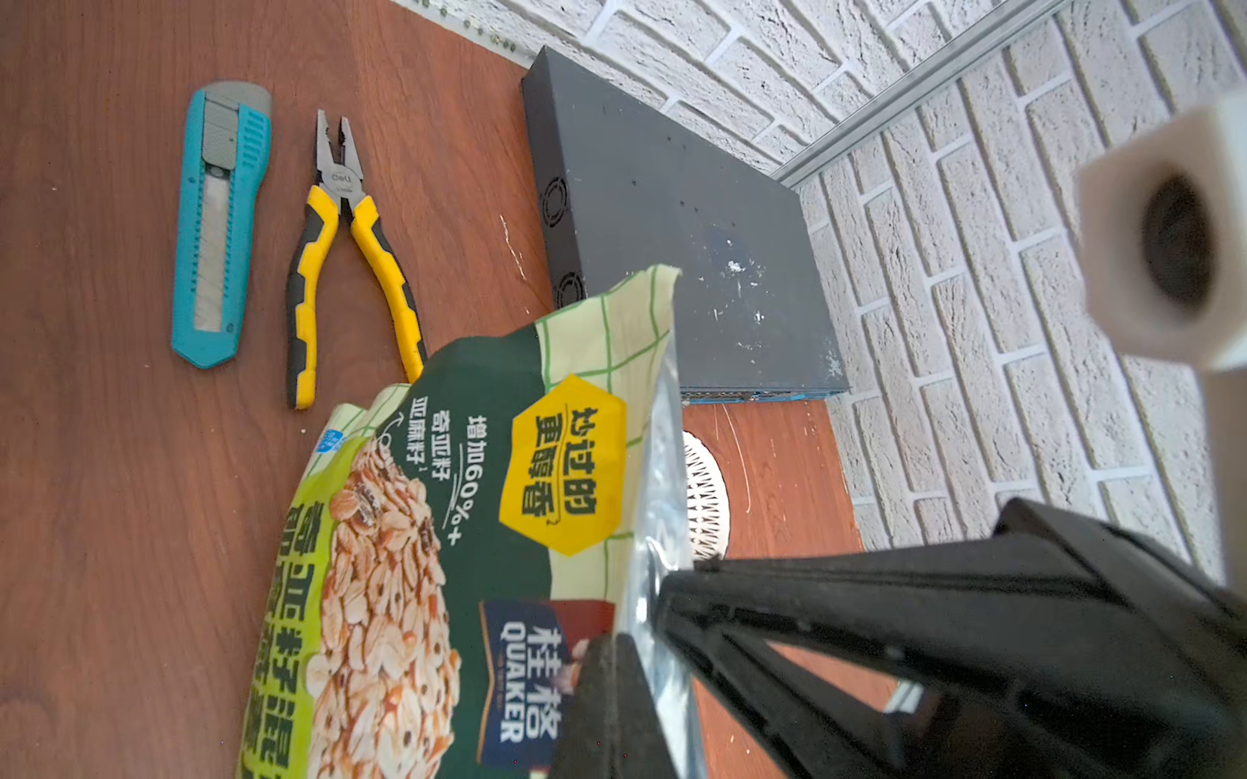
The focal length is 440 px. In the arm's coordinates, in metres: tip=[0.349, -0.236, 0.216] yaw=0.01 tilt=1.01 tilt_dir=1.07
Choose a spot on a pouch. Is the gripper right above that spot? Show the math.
Pouch: at (473, 539)
Where the gripper would land: (555, 638)
Gap right in the image ≈ -0.013 m
Gap up in the image ≈ 0.024 m
Image right, in the arm's axes = (cos(yaw), sin(yaw)) = (cos(0.01), sin(0.01)) = (1.000, 0.010)
Image up, in the arm's axes = (-sin(yaw), cos(yaw)) = (-0.010, 1.000)
Move = gap right * image right + gap up * image up = -0.013 * (1.000, 0.010) + 0.024 * (-0.010, 1.000) = (-0.013, 0.024) m
Goal = tip + move = (0.349, -0.236) + (-0.013, 0.024) = (0.336, -0.212) m
Distance to move = sqrt((-0.013)^2 + 0.024^2) = 0.027 m
Lined up (within 0.02 m)? 0.027 >= 0.02, so no
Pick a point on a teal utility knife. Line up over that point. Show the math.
Teal utility knife: at (218, 222)
Where the gripper would land: (555, 638)
Gap right in the image ≈ -0.116 m
Gap up in the image ≈ 0.179 m
Image right, in the arm's axes = (cos(yaw), sin(yaw)) = (cos(0.01), sin(0.01)) = (1.000, 0.010)
Image up, in the arm's axes = (-sin(yaw), cos(yaw)) = (-0.010, 1.000)
Move = gap right * image right + gap up * image up = -0.116 * (1.000, 0.010) + 0.179 * (-0.010, 1.000) = (-0.118, 0.178) m
Goal = tip + move = (0.349, -0.236) + (-0.118, 0.178) = (0.231, -0.058) m
Distance to move = sqrt((-0.118)^2 + 0.178^2) = 0.214 m
Already lined up (within 0.02 m)? 0.214 >= 0.02, so no
